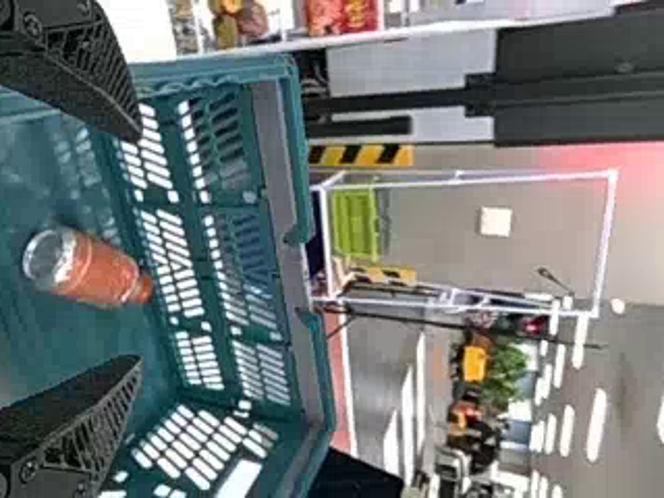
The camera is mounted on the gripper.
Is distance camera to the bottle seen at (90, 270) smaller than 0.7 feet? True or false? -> false
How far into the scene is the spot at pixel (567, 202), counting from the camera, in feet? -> 6.3
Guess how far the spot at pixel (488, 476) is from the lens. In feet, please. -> 23.6
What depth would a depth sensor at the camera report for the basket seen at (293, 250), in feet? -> 1.5
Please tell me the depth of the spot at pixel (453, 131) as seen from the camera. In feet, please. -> 6.7
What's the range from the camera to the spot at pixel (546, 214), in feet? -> 6.5
